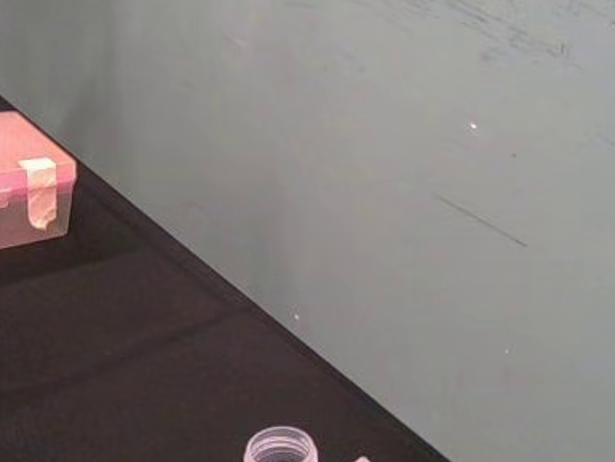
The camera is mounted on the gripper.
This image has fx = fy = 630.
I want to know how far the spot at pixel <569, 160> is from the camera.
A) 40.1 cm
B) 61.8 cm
B)
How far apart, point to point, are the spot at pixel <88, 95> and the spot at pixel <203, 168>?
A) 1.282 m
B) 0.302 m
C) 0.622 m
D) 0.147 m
B)
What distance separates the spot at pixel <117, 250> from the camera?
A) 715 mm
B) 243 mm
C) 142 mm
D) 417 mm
D)
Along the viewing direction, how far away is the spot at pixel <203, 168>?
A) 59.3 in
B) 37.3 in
B)
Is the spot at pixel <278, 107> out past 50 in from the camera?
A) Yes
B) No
B)
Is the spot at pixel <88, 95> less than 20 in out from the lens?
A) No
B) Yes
A)
